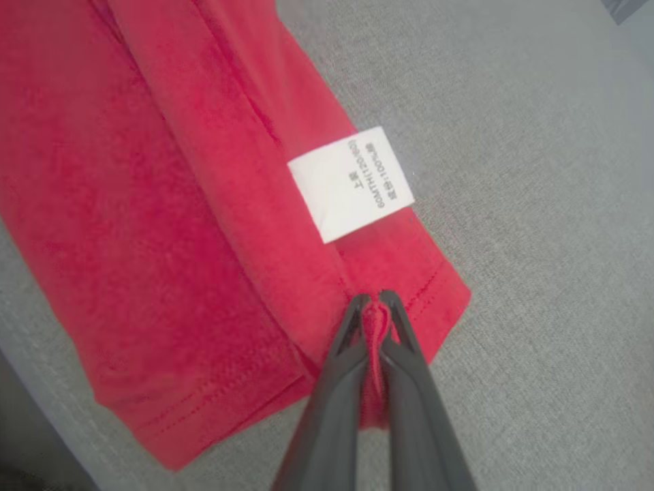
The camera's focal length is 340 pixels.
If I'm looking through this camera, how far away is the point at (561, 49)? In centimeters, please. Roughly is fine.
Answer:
20 centimetres
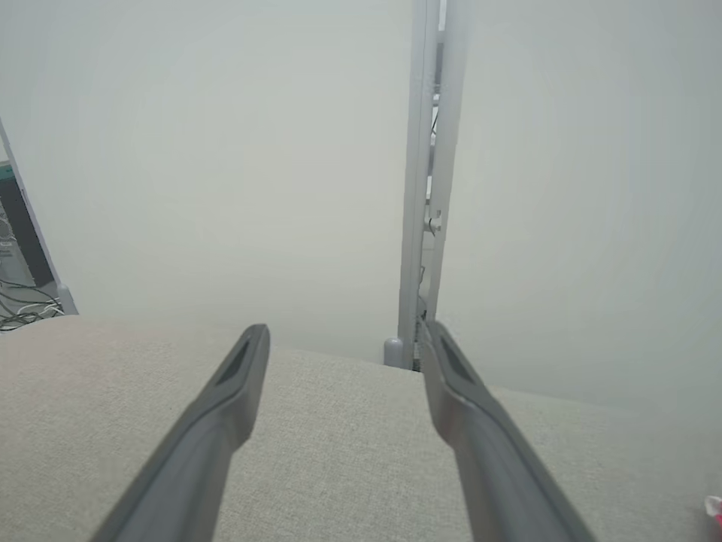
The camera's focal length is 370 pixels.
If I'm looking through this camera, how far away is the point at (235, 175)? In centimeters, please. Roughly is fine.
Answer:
69 centimetres
